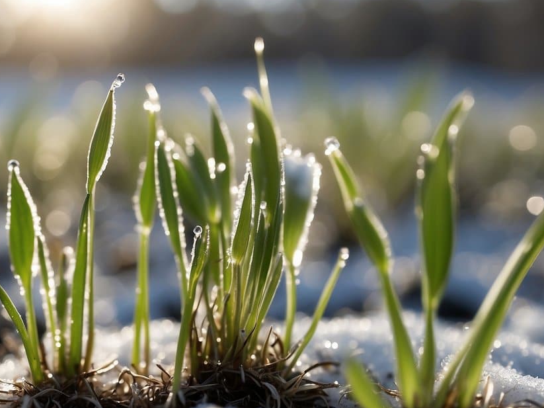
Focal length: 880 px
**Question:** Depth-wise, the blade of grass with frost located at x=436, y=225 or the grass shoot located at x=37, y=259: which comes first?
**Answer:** The blade of grass with frost

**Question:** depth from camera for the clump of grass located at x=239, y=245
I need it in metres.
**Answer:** 0.233 m

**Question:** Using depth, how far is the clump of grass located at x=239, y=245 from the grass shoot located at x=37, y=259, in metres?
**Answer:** 0.056 m

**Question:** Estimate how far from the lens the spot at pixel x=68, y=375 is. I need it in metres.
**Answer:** 0.246 m

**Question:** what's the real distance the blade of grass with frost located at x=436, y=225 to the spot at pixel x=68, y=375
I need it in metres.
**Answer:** 0.107 m

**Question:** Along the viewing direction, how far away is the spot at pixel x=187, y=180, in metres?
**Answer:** 0.227 m

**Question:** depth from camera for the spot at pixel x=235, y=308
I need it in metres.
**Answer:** 0.241 m

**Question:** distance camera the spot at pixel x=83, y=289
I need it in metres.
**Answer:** 0.241 m

